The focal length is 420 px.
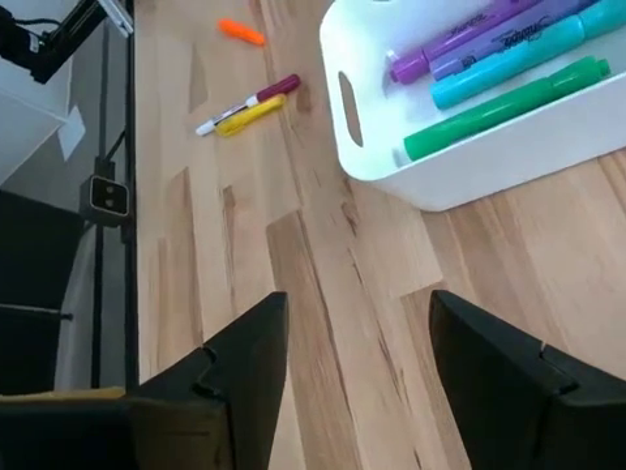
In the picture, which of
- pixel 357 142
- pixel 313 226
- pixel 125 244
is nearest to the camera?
pixel 357 142

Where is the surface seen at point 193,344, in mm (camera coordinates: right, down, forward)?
(-107, 97, 382)

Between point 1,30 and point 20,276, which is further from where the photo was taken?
point 20,276

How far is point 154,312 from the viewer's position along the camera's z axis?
0.426m

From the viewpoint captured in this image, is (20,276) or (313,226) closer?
(313,226)

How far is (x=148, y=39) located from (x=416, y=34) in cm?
45.2

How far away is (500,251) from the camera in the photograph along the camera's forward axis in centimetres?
24.9

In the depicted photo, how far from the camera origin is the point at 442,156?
201mm

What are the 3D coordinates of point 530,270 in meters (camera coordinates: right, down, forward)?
(0.124, 0.020, 0.237)

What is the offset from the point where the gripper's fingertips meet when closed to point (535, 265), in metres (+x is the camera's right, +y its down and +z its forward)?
(0.113, -0.001, 0.127)

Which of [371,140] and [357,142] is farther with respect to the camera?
[371,140]

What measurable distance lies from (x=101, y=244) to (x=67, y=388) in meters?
0.679

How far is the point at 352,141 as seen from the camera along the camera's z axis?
248 millimetres

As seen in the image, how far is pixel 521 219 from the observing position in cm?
24.7

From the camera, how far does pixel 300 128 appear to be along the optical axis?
375 mm

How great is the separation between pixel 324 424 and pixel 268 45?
1.185 feet

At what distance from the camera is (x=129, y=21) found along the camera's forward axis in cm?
64.5

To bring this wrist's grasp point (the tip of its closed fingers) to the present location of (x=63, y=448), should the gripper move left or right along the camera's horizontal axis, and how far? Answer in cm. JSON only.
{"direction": "left", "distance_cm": 3.5}

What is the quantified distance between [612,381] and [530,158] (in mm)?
183

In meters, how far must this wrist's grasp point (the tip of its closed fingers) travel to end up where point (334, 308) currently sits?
0.200

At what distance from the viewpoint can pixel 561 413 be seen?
55mm

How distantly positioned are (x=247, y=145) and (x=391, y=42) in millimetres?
171

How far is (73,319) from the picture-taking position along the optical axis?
6.843 feet

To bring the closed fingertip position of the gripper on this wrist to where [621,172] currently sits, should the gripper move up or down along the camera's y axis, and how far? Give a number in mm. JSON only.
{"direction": "up", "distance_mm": 52}

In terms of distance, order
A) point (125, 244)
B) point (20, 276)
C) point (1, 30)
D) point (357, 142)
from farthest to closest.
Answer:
point (20, 276), point (1, 30), point (125, 244), point (357, 142)

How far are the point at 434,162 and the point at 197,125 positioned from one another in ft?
1.092

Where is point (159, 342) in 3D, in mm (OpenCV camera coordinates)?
(-147, 103, 409)
